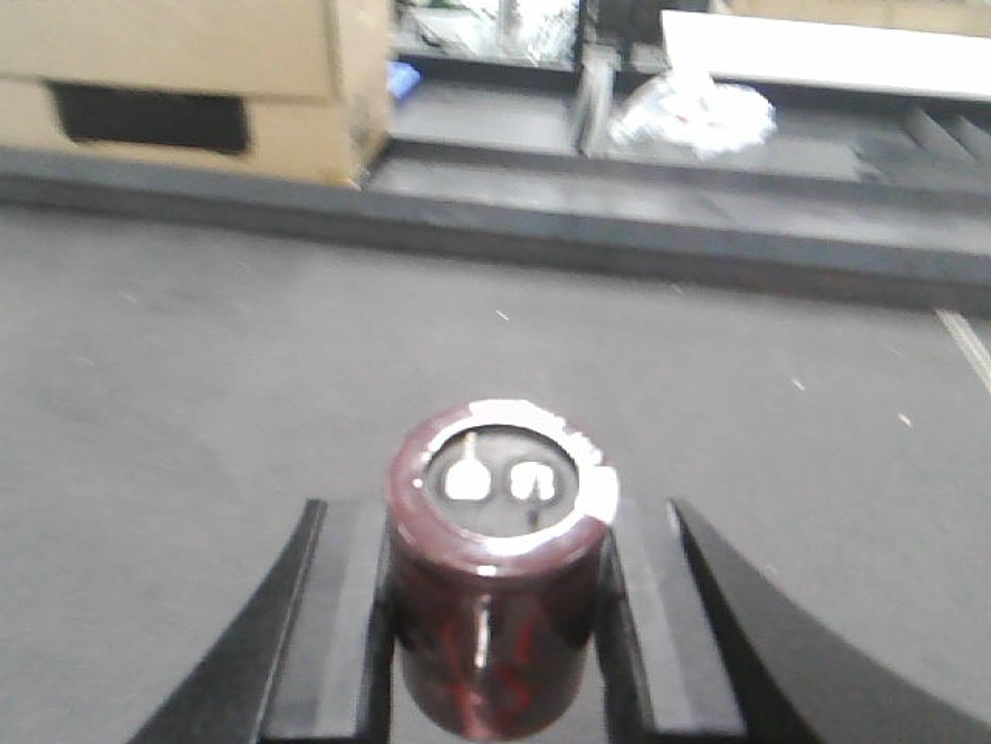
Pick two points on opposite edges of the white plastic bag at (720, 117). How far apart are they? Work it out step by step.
Physical size ≈ 29.3 cm
Opposite edges: (627, 102), (774, 127)
Size in the image = √((774 - 627)² + (127 - 102)²) = 149 px
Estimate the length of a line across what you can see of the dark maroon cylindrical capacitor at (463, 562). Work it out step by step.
Physical size ≈ 2.8 cm
Opposite edges: (392, 548), (595, 590)
Size in the image = √((595 - 392)² + (590 - 548)²) = 207 px
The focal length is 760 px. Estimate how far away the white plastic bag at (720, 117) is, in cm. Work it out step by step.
Depth = focal length · physical size / size in the image = 760 · 29.3 / 149 = 149.4 cm
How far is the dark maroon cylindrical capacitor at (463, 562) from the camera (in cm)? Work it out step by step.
Depth = focal length · physical size / size in the image = 760 · 2.8 / 207 = 10.3 cm
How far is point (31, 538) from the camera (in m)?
0.55
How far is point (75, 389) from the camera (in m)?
0.69
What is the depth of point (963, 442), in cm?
68.2
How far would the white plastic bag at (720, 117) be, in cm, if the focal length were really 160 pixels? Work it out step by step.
Depth = focal length · physical size / size in the image = 160 · 29.3 / 149 = 31.5 cm
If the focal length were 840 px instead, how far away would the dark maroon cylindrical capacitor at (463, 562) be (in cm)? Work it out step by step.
Depth = focal length · physical size / size in the image = 840 · 2.8 / 207 = 11.4 cm
